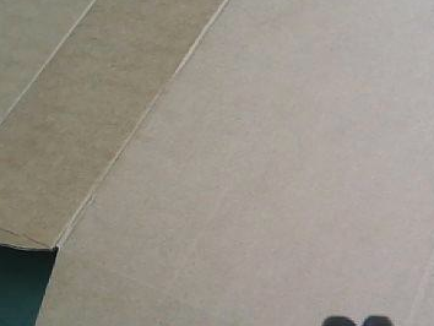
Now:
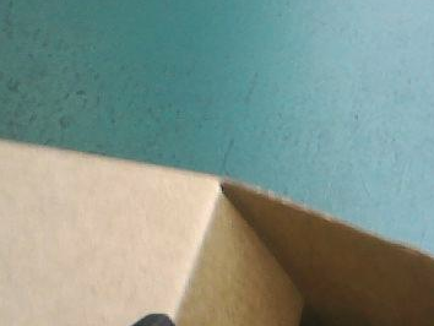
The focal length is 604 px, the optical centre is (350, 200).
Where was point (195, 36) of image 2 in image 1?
out of view
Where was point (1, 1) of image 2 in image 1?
out of view
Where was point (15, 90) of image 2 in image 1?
out of view
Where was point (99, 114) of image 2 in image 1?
out of view
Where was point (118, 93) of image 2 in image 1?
out of view
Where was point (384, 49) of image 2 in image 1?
out of view
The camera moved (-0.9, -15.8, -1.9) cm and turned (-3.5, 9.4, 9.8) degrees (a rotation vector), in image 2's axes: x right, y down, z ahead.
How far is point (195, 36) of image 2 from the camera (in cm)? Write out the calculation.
Same point in image 1: out of view, so can't triangulate
Depth by eye ≈ 45.4 cm
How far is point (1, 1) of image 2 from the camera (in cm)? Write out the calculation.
Same point in image 1: out of view, so can't triangulate
Depth by eye ≈ 46.2 cm
